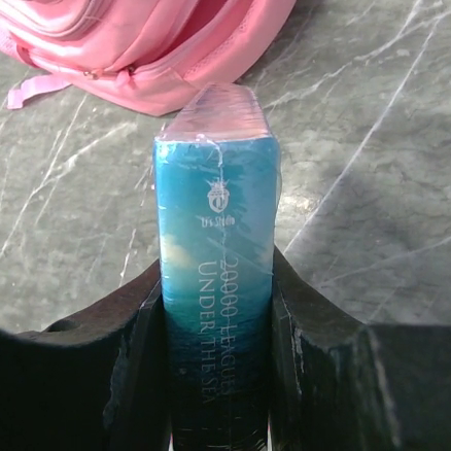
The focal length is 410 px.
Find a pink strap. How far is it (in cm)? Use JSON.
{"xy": [41, 84], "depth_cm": 47.2}
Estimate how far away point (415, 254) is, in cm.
26.0
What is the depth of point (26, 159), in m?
0.47
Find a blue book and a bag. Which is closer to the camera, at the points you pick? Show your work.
Blue book: at (217, 157), depth: about 7.9 cm
Bag: at (138, 31), depth: about 30.7 cm
Comparison: 7.9 < 30.7
Closer to the camera: blue book
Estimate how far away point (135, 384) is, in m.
0.07
